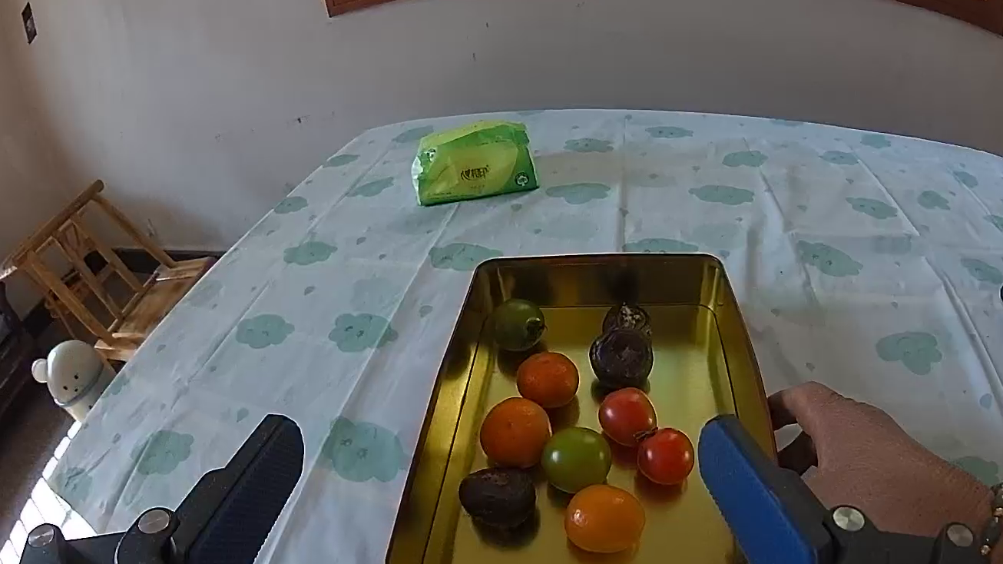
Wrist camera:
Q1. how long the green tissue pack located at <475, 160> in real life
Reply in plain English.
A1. Roughly 5.1 in at its longest.

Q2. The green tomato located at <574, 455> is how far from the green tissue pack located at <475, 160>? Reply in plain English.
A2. About 14.0 in apart.

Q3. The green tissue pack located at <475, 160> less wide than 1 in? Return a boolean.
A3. False

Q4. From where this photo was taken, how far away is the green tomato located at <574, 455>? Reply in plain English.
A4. Approximately 8.9 in.

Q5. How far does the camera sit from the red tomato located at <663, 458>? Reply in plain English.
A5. It's about 8.8 in away.

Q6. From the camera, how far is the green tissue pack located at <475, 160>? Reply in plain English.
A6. About 19.7 in.

